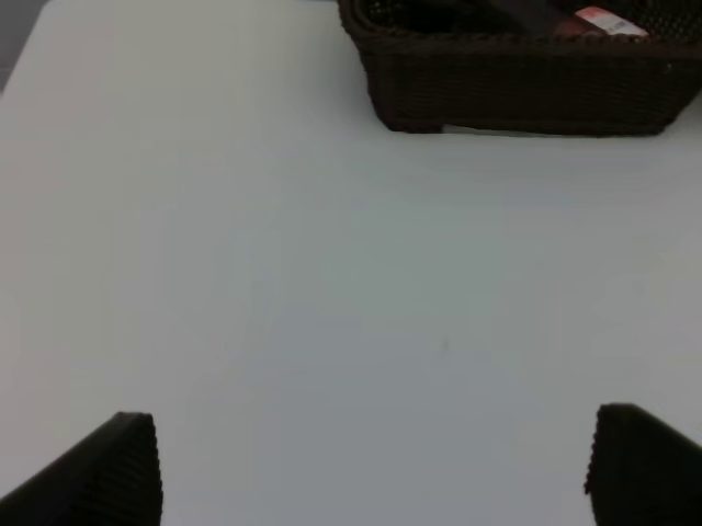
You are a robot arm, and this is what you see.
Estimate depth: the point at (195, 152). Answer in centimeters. 50.8 cm
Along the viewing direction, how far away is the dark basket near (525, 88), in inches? 18.8 in
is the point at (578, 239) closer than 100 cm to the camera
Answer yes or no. Yes
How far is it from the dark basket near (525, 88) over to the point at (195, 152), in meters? 0.248 m
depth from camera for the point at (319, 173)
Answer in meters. 0.503 m
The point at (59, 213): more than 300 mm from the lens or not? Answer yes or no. Yes
